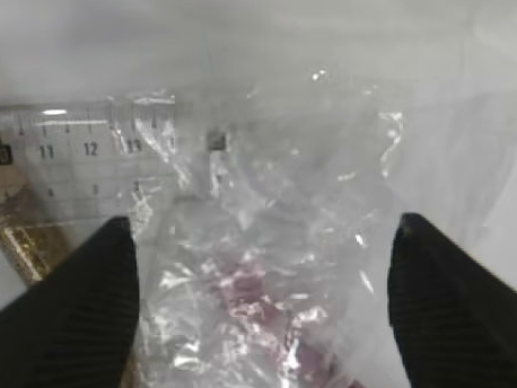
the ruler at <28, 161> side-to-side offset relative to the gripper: 55 millimeters to the left
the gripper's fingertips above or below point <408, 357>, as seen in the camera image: above
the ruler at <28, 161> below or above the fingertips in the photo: above
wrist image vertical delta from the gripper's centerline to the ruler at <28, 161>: 9 millimeters up
